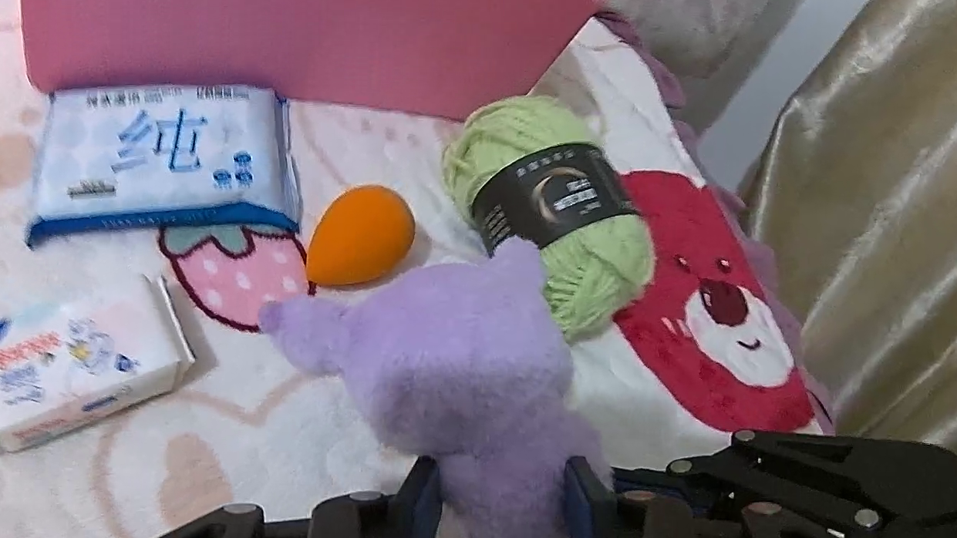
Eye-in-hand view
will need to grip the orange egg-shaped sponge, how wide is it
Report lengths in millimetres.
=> 44 mm
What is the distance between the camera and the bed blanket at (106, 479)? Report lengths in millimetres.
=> 163 mm
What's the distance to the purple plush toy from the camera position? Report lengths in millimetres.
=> 150 mm
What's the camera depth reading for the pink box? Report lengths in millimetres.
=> 215 mm
